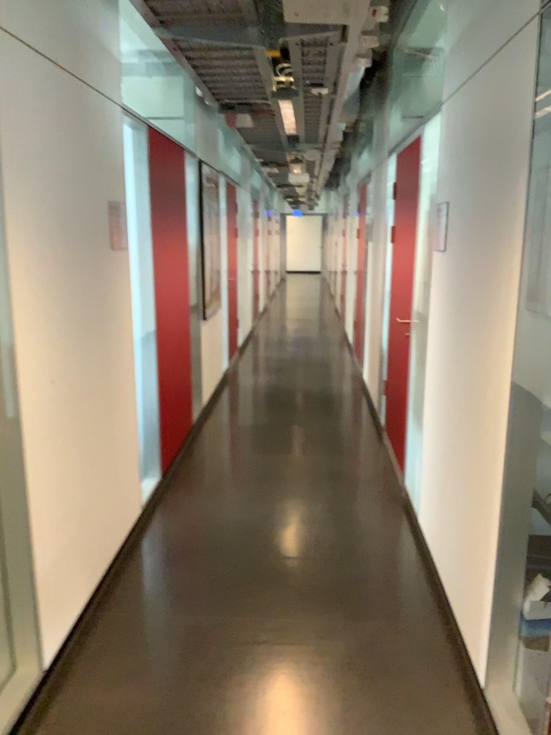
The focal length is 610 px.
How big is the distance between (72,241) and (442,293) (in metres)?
1.55

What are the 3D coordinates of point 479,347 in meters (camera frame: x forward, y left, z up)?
(2.15, -0.72, 0.04)

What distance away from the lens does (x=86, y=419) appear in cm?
253

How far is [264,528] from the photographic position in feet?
10.9

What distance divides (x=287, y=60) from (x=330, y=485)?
2.48 metres

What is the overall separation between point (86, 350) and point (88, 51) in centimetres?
119

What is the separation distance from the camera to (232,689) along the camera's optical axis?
216 cm

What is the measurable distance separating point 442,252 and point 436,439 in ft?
2.72

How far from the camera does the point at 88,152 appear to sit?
2484 mm

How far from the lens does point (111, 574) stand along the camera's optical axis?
2854mm

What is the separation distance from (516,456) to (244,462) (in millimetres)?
2620

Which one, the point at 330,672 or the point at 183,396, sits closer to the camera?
the point at 330,672

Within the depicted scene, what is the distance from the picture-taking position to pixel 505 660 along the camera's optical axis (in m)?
1.95

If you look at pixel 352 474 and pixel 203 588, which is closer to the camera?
pixel 203 588

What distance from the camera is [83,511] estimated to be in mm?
2504

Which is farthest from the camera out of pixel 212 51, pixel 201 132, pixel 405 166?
pixel 201 132

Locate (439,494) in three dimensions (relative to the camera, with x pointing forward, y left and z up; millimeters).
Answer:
(2650, -711, -580)

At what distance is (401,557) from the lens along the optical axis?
3033 millimetres

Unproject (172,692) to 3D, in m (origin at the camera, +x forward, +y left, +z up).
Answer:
(2.15, 0.36, -1.16)

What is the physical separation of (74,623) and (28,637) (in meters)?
0.38

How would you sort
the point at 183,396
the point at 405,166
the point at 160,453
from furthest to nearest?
the point at 183,396, the point at 160,453, the point at 405,166

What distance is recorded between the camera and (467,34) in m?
2.29

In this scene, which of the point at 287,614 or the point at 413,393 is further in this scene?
the point at 413,393
